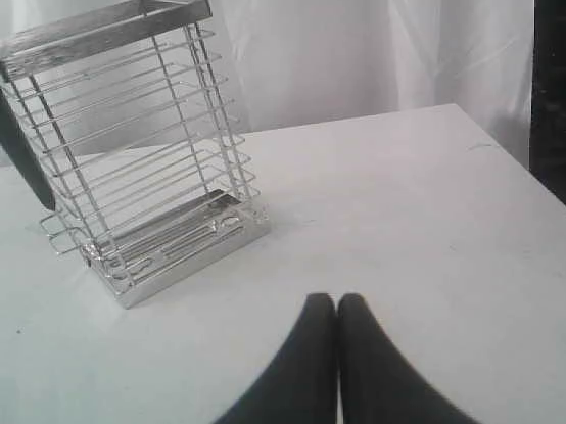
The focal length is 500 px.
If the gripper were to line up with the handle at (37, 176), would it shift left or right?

left

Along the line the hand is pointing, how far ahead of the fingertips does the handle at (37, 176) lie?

251 mm

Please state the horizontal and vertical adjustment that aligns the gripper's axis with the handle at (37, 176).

207 mm to the left, 40 mm down

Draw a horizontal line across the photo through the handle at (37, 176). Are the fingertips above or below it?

below

